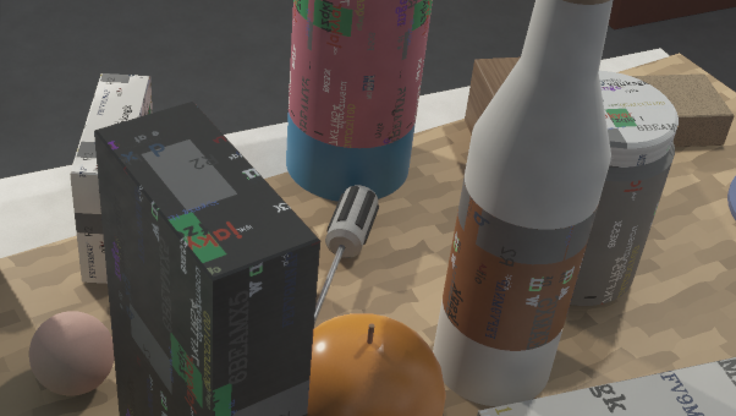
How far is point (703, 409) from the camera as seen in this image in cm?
53.5

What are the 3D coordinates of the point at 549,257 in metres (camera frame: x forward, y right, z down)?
(0.493, 0.079, 0.022)

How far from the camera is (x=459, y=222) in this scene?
51.3cm

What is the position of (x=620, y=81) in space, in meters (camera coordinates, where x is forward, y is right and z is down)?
(0.586, 0.129, -0.065)

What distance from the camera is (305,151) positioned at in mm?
655

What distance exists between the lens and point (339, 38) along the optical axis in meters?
0.598

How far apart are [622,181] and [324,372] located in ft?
0.592

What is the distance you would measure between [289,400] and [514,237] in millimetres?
131

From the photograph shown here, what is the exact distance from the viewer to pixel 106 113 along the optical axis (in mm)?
588

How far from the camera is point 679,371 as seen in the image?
553 mm

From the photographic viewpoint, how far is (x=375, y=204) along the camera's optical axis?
0.644m

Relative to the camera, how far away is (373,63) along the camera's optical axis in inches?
23.85

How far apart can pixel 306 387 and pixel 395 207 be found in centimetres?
26.4
